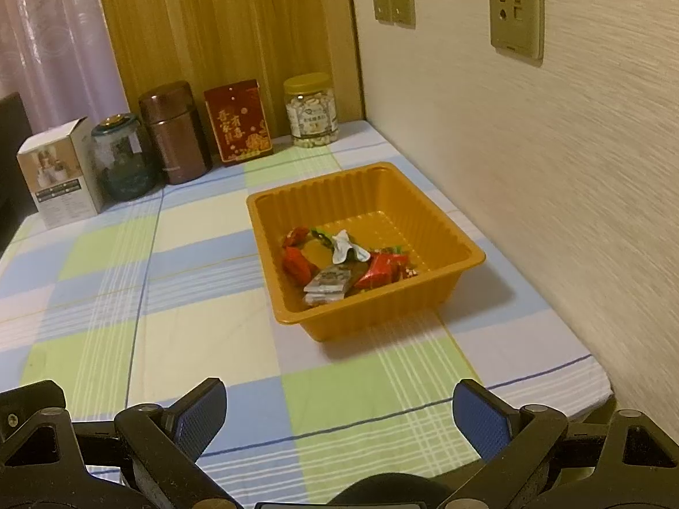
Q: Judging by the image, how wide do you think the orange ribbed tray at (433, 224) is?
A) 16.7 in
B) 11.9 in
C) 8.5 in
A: C) 8.5 in
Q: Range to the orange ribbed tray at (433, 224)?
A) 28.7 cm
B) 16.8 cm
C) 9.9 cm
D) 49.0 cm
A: D) 49.0 cm
